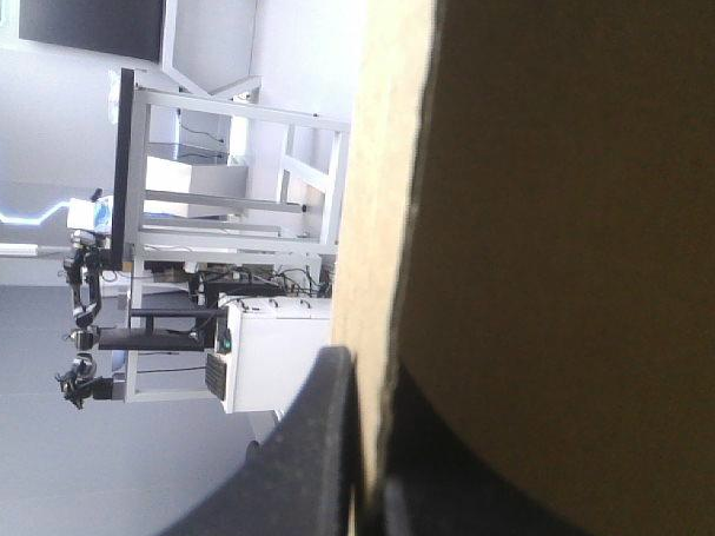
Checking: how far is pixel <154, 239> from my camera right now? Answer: Roughly 242 centimeters.
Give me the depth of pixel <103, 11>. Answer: Looks like 414 centimeters.
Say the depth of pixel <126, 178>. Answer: About 206 centimeters from the camera.
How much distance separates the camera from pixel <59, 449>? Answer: The camera is 339 centimeters from pixel <59, 449>.
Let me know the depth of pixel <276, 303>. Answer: It's about 273 centimeters away.
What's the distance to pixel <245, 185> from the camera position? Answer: About 448 centimeters.
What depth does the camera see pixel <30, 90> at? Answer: 422 centimeters, roughly.
